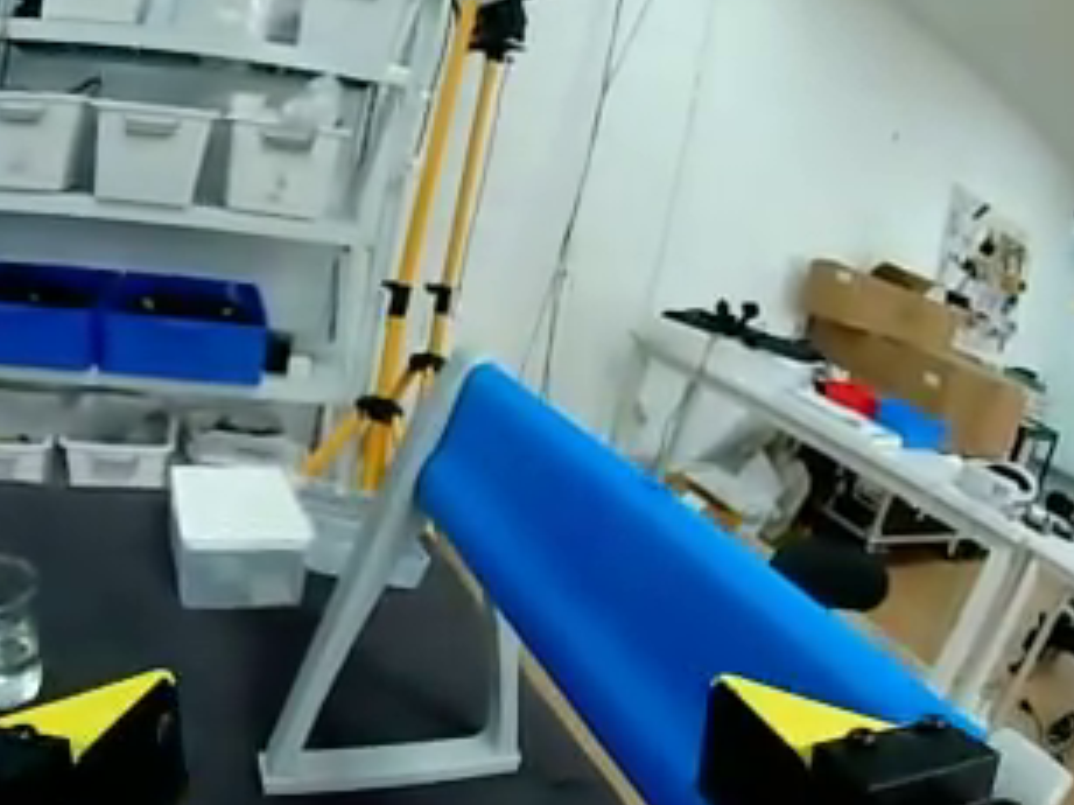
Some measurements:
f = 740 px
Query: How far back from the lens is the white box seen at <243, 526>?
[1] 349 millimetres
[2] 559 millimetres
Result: [2]
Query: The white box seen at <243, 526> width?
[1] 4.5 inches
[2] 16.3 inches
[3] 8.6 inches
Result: [1]
